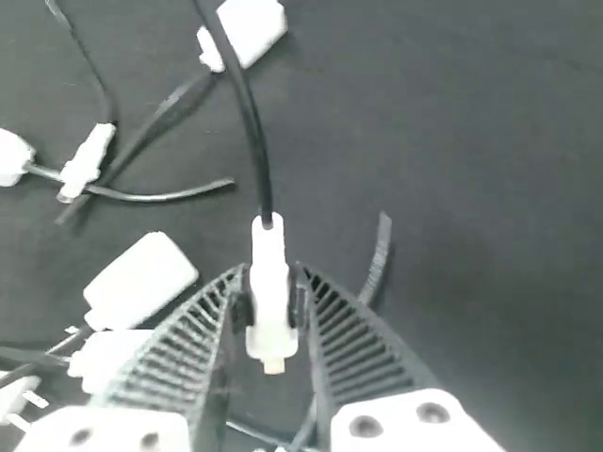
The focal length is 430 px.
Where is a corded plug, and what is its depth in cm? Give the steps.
Position in the image: (145, 278)
Edge pixels: (89, 323), (180, 249)
Size in pixels = √((180 − 89)² + (323 − 249)²) = 117 px
Physical size ≈ 6.0 cm
Distance from the camera = focal length × physical size ÷ size in pixels = 430 × 6.0 ÷ 117 = 22.1 cm
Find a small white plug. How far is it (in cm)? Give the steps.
Position in the image: (80, 171)
Edge pixels: (59, 200), (115, 127)
Size in pixels = √((115 − 59)² + (200 − 127)²) = 92 px
Physical size ≈ 5.4 cm
Distance from the camera = focal length × physical size ÷ size in pixels = 430 × 5.4 ÷ 92 = 25.2 cm
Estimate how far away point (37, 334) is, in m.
0.234
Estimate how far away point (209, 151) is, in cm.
25.8
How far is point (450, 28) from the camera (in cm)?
26.7
